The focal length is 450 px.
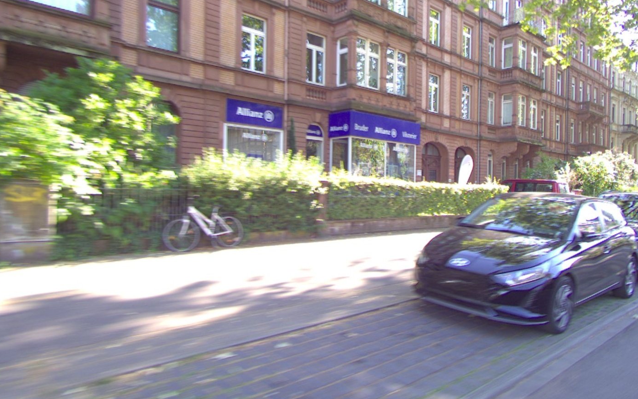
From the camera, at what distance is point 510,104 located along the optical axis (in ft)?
99.7

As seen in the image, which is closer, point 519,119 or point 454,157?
point 454,157

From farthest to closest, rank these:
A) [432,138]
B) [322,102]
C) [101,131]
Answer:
1. [432,138]
2. [322,102]
3. [101,131]

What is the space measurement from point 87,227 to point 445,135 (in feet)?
72.6

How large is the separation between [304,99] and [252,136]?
2.93m

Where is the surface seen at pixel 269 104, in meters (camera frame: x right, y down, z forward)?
(-1.96, -3.66, 18.28)

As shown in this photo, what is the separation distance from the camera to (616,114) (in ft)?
158

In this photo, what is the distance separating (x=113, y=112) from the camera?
9.84 metres

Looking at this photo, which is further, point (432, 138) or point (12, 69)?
point (432, 138)

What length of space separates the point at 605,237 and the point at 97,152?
28.6ft

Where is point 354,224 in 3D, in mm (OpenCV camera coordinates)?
(1007, 678, 12989)

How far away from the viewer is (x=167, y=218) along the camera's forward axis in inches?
422

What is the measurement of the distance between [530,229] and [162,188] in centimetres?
711

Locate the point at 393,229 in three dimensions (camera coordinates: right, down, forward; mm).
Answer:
(2343, 882, 14160)

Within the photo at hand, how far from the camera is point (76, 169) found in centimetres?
834

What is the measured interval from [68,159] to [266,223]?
4.60 metres

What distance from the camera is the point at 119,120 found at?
1116 centimetres

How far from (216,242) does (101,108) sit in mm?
3523

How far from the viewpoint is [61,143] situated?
30.4ft

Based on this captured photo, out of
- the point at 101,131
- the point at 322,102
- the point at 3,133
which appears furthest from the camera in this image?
the point at 322,102

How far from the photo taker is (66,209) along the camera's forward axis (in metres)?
8.22

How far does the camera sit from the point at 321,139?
2019 centimetres

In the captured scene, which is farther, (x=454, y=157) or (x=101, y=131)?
(x=454, y=157)
